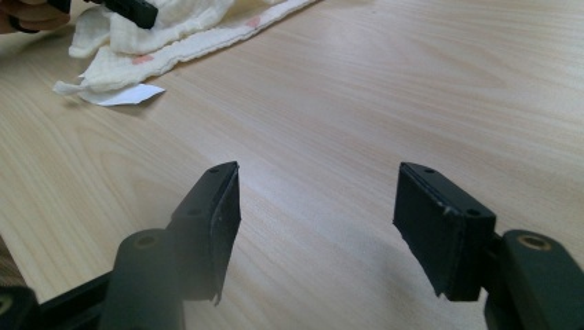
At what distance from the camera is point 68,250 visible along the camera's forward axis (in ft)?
0.513

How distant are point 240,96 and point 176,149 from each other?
0.054 m

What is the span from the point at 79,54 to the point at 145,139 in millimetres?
150

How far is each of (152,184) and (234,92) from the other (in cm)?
8.1

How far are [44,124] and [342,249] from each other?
9.46 inches

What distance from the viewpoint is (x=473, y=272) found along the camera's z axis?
0.225ft

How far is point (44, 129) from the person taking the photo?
0.222 m

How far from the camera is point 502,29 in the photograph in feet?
0.636

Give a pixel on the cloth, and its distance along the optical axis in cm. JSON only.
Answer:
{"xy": [171, 35], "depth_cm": 25.9}

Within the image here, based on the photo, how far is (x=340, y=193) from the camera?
5.80 inches

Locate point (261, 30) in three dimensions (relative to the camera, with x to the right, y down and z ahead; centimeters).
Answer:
(-2.5, -11.0, 24.6)

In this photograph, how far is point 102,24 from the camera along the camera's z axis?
27.9 centimetres

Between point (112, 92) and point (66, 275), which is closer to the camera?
point (66, 275)

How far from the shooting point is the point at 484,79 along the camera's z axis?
0.173 metres

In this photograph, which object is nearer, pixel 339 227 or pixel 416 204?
pixel 416 204

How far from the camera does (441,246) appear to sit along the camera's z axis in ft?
0.239

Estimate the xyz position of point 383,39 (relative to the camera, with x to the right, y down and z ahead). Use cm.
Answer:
(6.5, -8.8, 21.0)

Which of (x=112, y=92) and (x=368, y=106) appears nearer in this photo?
(x=368, y=106)
